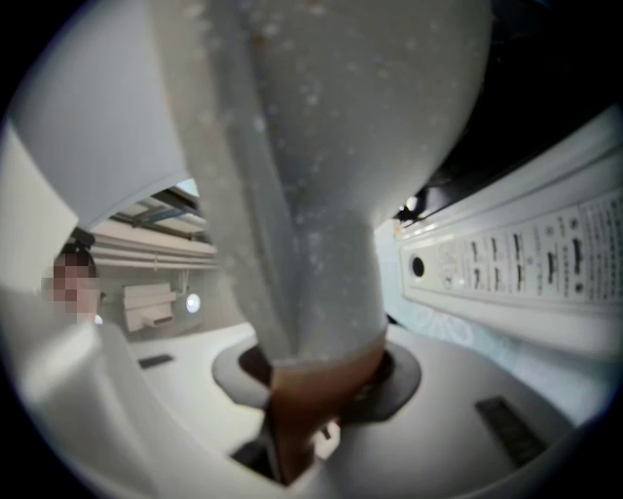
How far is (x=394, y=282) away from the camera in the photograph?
0.298 m

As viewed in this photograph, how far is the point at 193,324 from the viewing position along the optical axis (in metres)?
2.801

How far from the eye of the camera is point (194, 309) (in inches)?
116.87

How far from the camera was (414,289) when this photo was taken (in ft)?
0.398
